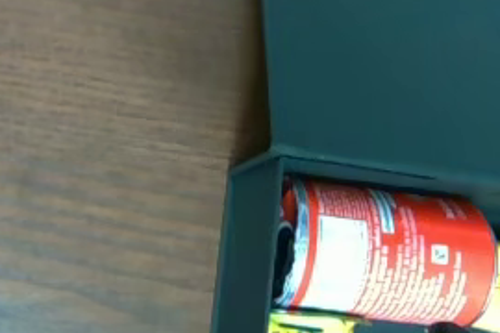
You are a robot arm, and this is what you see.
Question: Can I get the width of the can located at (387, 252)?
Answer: A grasp on the can located at (387, 252) requires a jaw opening of about 6.0 cm.

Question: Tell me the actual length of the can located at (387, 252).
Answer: At full length, the can located at (387, 252) measures close to 10.5 cm.

